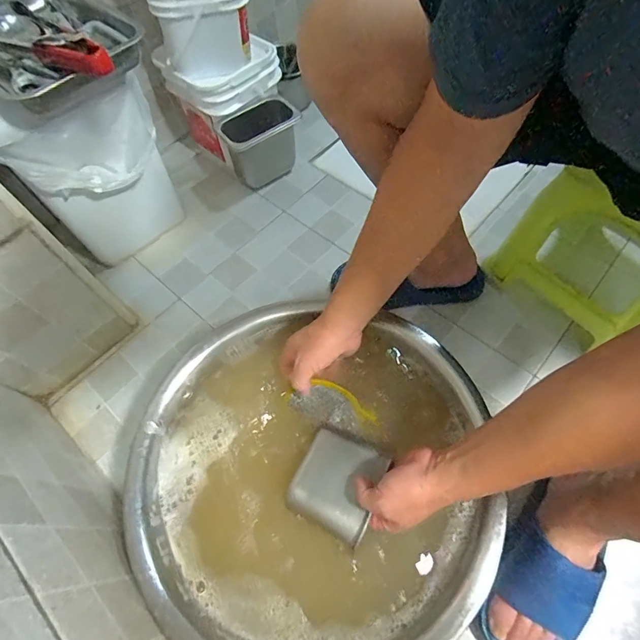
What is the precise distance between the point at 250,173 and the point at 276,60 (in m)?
0.234

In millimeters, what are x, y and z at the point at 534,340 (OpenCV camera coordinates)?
(375, 36, 699)

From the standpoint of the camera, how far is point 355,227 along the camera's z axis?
2.777 feet

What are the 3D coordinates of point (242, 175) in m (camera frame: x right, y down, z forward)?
(-0.177, -0.329, 0.909)

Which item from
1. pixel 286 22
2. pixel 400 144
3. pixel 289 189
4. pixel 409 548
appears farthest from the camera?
pixel 286 22

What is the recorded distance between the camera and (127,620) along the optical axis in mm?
391

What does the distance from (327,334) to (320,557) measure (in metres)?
0.264

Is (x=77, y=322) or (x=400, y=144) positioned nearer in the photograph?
(x=400, y=144)

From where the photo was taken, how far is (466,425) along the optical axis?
51.8 cm

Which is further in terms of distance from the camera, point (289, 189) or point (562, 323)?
point (289, 189)

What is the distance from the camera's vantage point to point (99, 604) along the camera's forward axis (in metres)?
0.374

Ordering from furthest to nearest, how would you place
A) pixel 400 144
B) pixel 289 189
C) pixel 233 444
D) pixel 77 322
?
pixel 289 189
pixel 77 322
pixel 233 444
pixel 400 144

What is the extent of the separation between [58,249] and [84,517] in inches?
13.98

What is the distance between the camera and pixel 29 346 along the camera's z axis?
58.9cm

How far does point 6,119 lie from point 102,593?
589mm

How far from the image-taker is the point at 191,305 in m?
0.761

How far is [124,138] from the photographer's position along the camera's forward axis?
0.646 metres

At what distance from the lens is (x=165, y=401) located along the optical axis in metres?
0.559

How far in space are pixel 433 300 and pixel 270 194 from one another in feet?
1.444

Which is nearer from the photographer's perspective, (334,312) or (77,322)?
(334,312)

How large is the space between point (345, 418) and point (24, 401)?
0.508 meters

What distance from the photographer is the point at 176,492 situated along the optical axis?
51.7 centimetres

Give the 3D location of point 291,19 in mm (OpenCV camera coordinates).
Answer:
(-74, -787, 1046)
